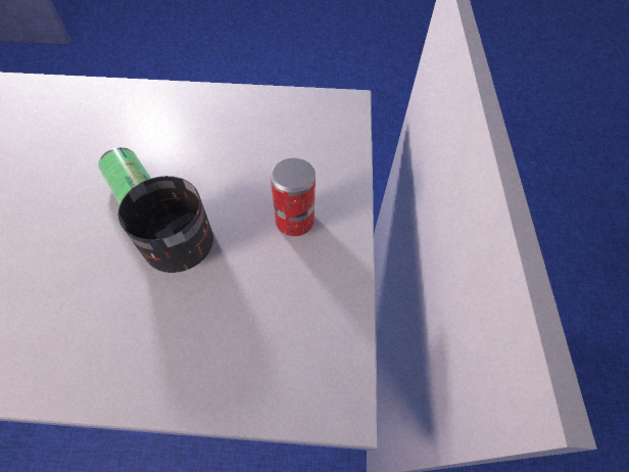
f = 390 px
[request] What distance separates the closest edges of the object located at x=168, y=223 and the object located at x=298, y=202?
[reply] Roughly 10.5 cm.
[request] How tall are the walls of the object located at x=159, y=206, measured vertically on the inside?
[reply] Roughly 8.8 cm.
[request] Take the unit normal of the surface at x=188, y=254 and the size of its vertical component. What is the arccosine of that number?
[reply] Roughly 90°.
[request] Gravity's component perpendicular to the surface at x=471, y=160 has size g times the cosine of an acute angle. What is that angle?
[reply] Roughly 90°.
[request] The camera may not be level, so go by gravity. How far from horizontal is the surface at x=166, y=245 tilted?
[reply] Roughly 90°.
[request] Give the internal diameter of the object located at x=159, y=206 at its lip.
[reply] Roughly 11.4 cm.
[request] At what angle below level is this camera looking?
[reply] Roughly 57°.
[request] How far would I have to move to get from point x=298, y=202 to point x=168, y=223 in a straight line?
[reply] Roughly 23.7 cm.
